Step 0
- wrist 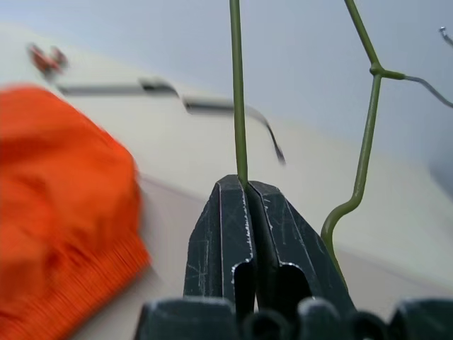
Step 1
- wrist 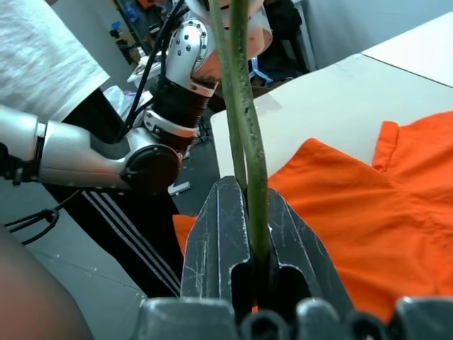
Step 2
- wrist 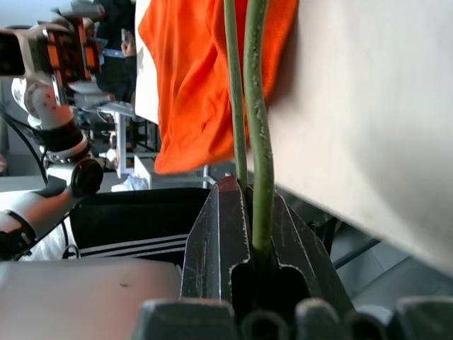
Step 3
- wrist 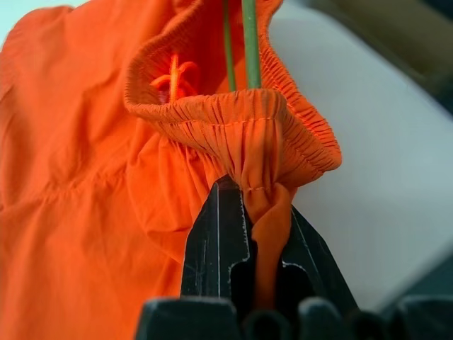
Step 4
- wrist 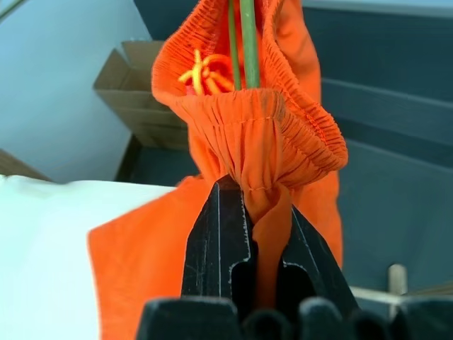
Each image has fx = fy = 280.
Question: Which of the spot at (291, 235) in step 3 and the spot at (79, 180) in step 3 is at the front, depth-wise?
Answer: The spot at (291, 235) in step 3

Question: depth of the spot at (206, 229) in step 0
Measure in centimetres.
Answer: ~6.9 cm

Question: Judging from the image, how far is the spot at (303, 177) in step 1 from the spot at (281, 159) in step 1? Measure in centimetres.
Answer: ~8.6 cm

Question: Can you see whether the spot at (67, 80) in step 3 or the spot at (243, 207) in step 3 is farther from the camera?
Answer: The spot at (67, 80) in step 3

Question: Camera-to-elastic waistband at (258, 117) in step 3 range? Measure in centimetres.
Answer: ~6.4 cm

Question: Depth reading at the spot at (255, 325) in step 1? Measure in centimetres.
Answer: ~5.1 cm

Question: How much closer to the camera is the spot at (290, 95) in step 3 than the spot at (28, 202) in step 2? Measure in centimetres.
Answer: 29.8 cm

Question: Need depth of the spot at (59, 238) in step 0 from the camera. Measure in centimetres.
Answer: ~19.1 cm

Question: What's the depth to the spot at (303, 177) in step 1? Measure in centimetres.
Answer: ~37.6 cm

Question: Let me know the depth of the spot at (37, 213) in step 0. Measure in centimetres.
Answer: ~20.8 cm

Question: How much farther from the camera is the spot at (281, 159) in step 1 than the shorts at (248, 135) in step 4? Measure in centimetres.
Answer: 39.0 cm

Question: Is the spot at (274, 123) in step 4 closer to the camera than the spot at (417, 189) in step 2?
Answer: Yes

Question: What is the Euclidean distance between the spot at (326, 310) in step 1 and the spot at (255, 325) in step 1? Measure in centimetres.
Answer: ~1.3 cm

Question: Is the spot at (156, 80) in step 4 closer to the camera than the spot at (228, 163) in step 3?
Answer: No

